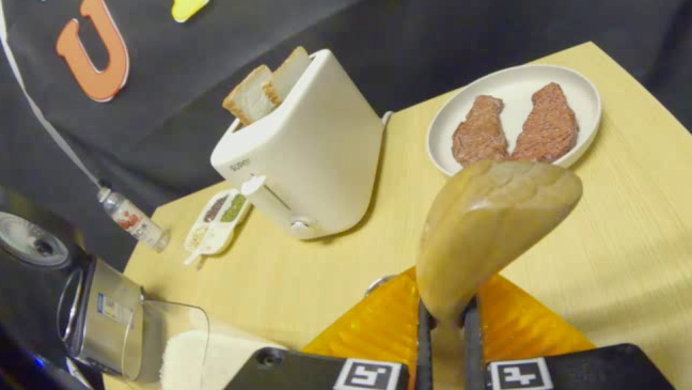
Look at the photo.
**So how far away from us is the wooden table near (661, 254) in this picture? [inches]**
~6.8 in.

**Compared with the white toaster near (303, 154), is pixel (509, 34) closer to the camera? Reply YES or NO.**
NO.

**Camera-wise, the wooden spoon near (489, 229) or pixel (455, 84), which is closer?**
The wooden spoon near (489, 229).

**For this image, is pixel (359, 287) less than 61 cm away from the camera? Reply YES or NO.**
YES.

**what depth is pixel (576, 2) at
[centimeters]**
~42.3 cm.

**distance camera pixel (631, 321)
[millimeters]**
~162 mm.

